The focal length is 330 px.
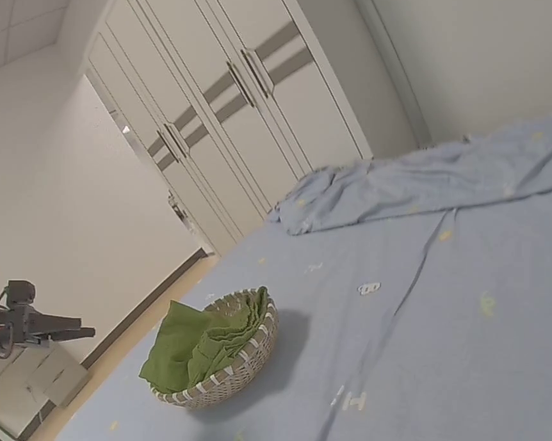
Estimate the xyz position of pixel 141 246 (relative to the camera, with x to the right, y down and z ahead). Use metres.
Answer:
(-1.488, 0.235, 3.660)

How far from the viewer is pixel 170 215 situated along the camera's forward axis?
3916mm

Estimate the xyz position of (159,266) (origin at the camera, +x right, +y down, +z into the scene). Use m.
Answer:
(-1.320, 0.475, 3.725)

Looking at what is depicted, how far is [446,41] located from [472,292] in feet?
4.853

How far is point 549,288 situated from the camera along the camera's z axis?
0.338m

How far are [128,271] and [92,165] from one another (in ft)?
3.925

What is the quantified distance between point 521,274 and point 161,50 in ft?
6.594

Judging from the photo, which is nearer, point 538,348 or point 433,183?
point 538,348

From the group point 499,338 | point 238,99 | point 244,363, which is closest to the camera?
point 499,338

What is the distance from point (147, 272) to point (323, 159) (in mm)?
2762

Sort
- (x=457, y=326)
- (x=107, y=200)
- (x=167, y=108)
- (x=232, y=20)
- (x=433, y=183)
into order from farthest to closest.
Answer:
1. (x=107, y=200)
2. (x=167, y=108)
3. (x=232, y=20)
4. (x=433, y=183)
5. (x=457, y=326)

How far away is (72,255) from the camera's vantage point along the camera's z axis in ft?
10.511

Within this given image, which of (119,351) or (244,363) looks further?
(119,351)

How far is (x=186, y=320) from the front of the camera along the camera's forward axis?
0.592 meters

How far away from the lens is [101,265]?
3350 mm

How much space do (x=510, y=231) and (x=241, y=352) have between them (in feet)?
1.662

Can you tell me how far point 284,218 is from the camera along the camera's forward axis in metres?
1.214

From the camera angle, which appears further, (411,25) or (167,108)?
(167,108)

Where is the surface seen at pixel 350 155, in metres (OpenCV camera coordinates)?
(0.322, -0.295, 1.477)

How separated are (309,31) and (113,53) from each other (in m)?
1.445

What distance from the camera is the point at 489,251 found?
48.0 cm

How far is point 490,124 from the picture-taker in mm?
1450

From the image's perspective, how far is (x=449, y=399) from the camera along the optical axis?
0.952 ft
